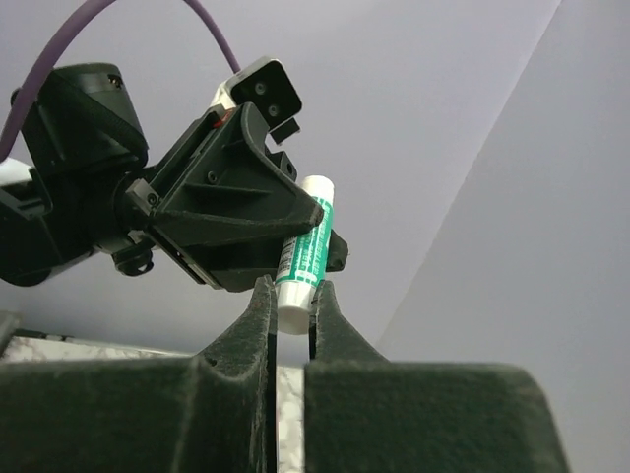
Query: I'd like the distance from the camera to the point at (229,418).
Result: 5.0 cm
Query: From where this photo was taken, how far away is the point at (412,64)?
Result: 68.2 cm
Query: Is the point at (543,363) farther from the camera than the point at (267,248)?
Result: yes
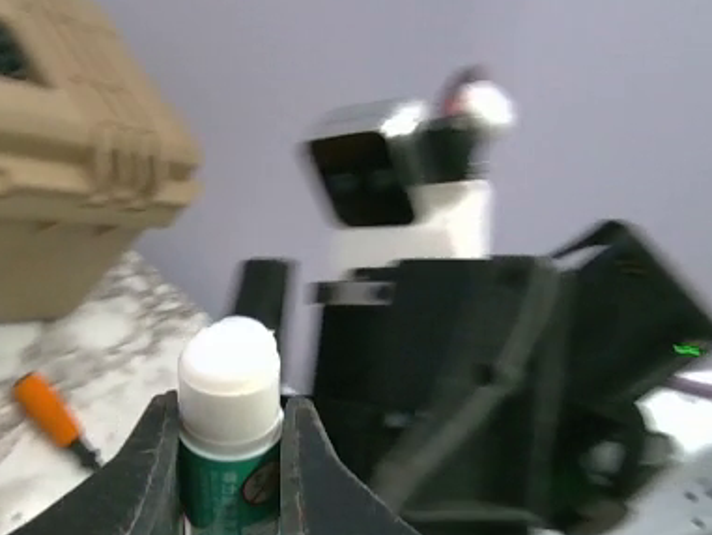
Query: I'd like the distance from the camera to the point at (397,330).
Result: 25.3 cm
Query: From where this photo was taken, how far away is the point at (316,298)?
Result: 28.7 cm
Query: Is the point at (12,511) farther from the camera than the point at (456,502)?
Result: yes
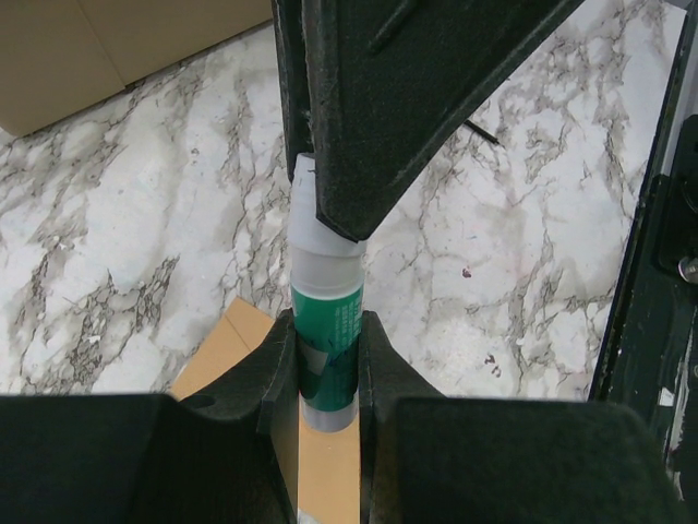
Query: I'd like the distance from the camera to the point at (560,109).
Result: 46.5 cm
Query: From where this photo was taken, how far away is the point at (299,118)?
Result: 9.8 cm
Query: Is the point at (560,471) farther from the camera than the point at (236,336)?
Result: no
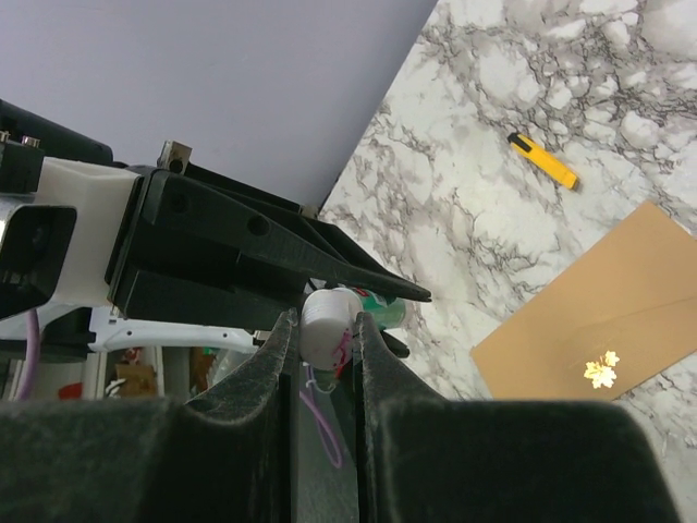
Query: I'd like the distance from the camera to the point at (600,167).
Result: 38.0 cm
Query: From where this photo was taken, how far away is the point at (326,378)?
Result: 67.0 cm
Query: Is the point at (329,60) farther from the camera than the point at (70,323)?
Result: yes
